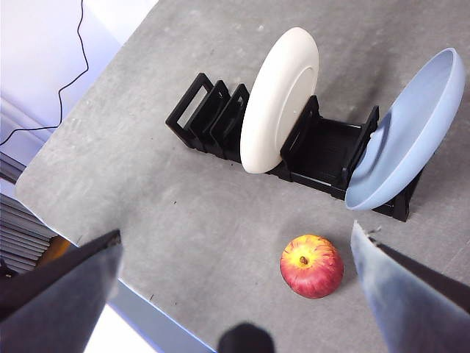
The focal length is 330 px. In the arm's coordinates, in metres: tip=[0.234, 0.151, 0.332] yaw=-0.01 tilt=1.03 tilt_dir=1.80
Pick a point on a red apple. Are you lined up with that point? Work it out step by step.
Red apple: at (312, 265)
Spot straight below the gripper: (339, 352)
Error right in the picture ≈ -0.009 m
Error up in the picture ≈ 0.078 m
Picture right, in the arm's axes = (cos(yaw), sin(yaw)) = (cos(-0.01), sin(-0.01)) = (1.000, -0.010)
Picture up, in the arm's axes = (-sin(yaw), cos(yaw)) = (0.010, 1.000)
Move = error right × picture right + error up × picture up = -0.009 × (1.000, -0.010) + 0.078 × (0.010, 1.000) = (-0.008, 0.078) m
Target = tip + move = (0.234, 0.151) + (-0.008, 0.078) = (0.226, 0.229) m
Distance to move = √((-0.008)² + 0.078²) = 0.078 m
Lined up (within 0.02 m)? 0.078 ≥ 0.02, so no
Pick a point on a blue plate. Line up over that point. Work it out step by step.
Blue plate: at (404, 140)
Spot straight below the gripper: (339, 352)
Error right in the picture ≈ 0.123 m
Error up in the picture ≈ 0.217 m
Picture right, in the arm's axes = (cos(yaw), sin(yaw)) = (cos(-0.01), sin(-0.01)) = (1.000, -0.010)
Picture up, in the arm's axes = (-sin(yaw), cos(yaw)) = (0.010, 1.000)
Move = error right × picture right + error up × picture up = 0.123 × (1.000, -0.010) + 0.217 × (0.010, 1.000) = (0.125, 0.216) m
Target = tip + move = (0.234, 0.151) + (0.125, 0.216) = (0.359, 0.367) m
Distance to move = √(0.125² + 0.216²) = 0.250 m
Lined up before moving (within 0.02 m)? 0.250 ≥ 0.02, so no
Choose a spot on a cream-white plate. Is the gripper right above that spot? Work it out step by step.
Cream-white plate: at (279, 99)
Spot straight below the gripper: (339, 352)
Error right in the picture ≈ -0.006 m
Error up in the picture ≈ 0.230 m
Picture right, in the arm's axes = (cos(yaw), sin(yaw)) = (cos(-0.01), sin(-0.01)) = (1.000, -0.010)
Picture up, in the arm's axes = (-sin(yaw), cos(yaw)) = (0.010, 1.000)
Move = error right × picture right + error up × picture up = -0.006 × (1.000, -0.010) + 0.230 × (0.010, 1.000) = (-0.004, 0.230) m
Target = tip + move = (0.234, 0.151) + (-0.004, 0.230) = (0.230, 0.381) m
Distance to move = √((-0.004)² + 0.230²) = 0.230 m
Lined up (within 0.02 m)? 0.230 ≥ 0.02, so no
